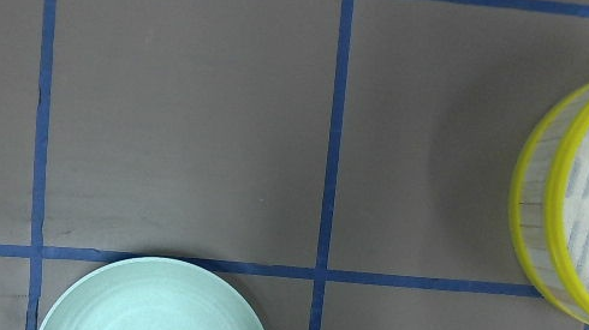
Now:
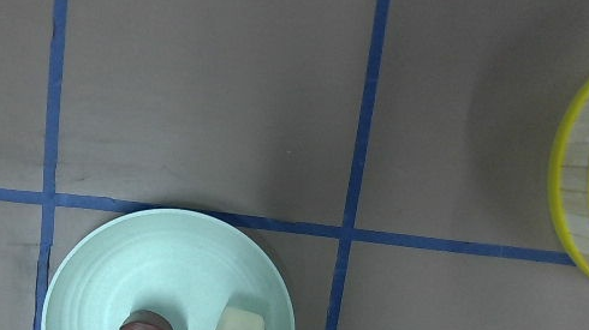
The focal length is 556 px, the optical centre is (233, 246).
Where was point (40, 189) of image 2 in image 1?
[28, 243]
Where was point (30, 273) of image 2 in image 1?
[19, 323]
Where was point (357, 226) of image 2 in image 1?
[330, 267]
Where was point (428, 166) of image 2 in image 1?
[393, 208]
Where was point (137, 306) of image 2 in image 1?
out of view
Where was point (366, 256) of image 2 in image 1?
[339, 295]
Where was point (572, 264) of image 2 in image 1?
[539, 296]
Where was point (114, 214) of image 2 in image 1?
[98, 264]
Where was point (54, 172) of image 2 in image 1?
[41, 226]
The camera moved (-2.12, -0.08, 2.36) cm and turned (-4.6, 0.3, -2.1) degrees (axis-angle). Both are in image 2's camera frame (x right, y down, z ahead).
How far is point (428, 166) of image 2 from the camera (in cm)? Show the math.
Match in image 1: (393, 208)
Lens distortion: small
Without the rotation = (393, 208) rotated by (4.6, -0.3, 2.1) degrees = (393, 169)
Shift in x = 393 - 428 = -35 px
Pixels from centre = 393 - 233 = 160 px
Depth = (focal length * move right - pixels from centre * move ahead) / shift = (556 * (-2.12) - 160 * 2.36) / (-35) = (-1178.72 - 377.6) / (-35) = -1556.32 / (-35) = 44.5 cm
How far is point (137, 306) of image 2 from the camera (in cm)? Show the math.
Match in image 1: out of view, so can't triangulate
Depth by eye ≈ 46.0 cm
